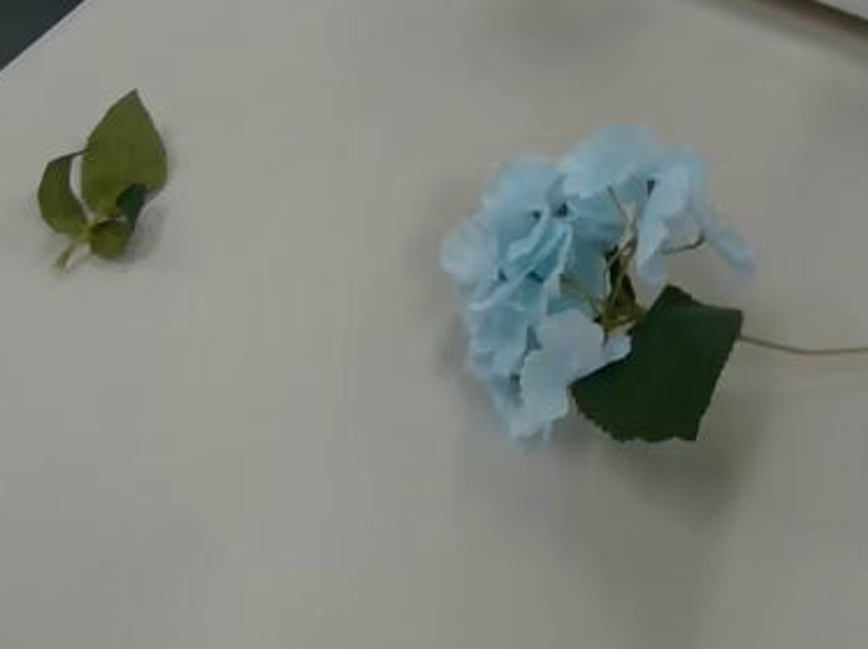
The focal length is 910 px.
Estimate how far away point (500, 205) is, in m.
0.45
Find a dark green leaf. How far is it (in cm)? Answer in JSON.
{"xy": [674, 362], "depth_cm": 40.9}
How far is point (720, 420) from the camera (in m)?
0.49
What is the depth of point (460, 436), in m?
0.46
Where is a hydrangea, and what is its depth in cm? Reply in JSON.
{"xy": [534, 274], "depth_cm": 43.9}
